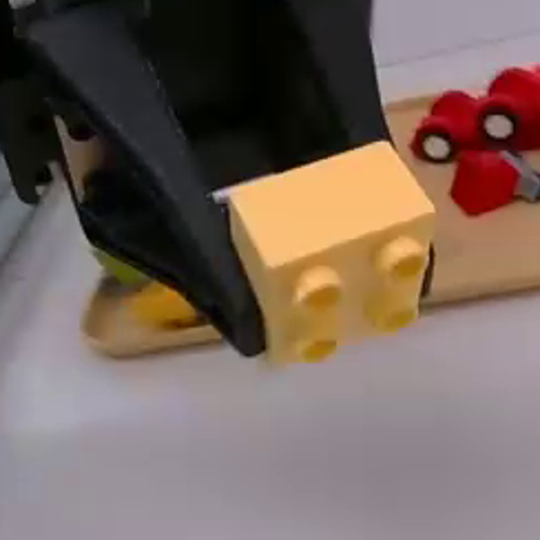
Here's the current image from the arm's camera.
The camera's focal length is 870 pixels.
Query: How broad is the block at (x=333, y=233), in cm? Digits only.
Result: 3.4
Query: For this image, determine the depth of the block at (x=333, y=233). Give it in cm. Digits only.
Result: 15.1
